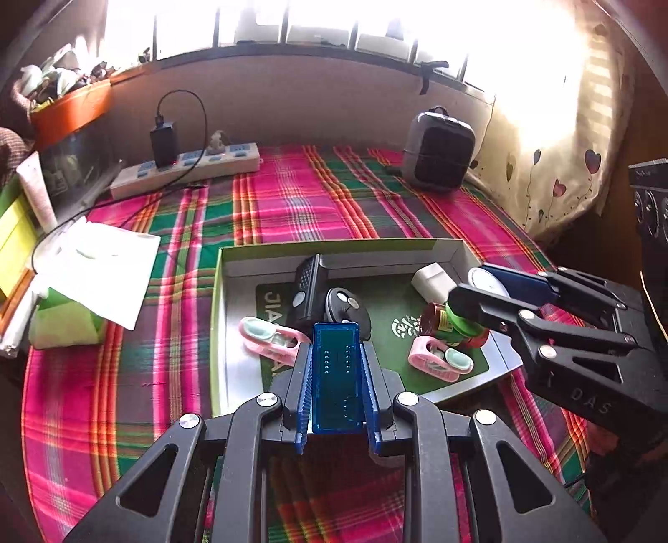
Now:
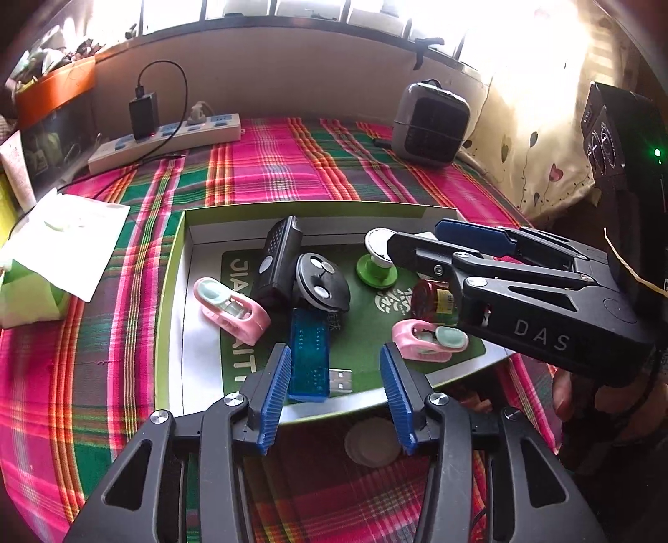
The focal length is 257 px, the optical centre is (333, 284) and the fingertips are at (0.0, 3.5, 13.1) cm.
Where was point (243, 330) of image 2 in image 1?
[291, 356]
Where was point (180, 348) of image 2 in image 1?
[225, 371]
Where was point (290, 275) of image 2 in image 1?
[320, 308]
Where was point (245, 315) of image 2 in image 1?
[290, 345]
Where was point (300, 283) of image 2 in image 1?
[329, 316]
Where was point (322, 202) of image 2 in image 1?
[345, 241]
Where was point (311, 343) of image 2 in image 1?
[341, 367]
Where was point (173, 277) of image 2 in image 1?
[217, 311]
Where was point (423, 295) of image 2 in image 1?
[430, 317]
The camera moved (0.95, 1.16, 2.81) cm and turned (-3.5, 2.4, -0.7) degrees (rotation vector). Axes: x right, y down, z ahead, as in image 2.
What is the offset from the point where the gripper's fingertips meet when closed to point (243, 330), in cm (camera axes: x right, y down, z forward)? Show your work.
Same point in image 1: (291, 356)
Lens distortion: too large to triangulate
Depth by eye ≈ 13.2 cm
Right of the camera ≈ -4.9 cm
Down from the camera ≈ 2.5 cm
From the fingertips = (right, down, depth) - fingertips = (-4.9, 2.5, 13.2) - (0.0, 3.5, 13.1) = (-4.9, -1.0, 0.1) cm
If I closed now, would that point be between the fingertips? maybe
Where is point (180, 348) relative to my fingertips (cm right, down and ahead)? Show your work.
Same point in image 1: (225, 371)
Lens distortion: too large to triangulate
Depth by eye ≈ 13.1 cm
Right of the camera ≈ -9.2 cm
Down from the camera ≈ 3.8 cm
From the fingertips = (right, down, depth) - fingertips = (-9.2, 3.8, 13.1) - (0.0, 3.5, 13.1) = (-9.2, 0.3, 0.0) cm
If I closed now, would that point be between the fingertips? no
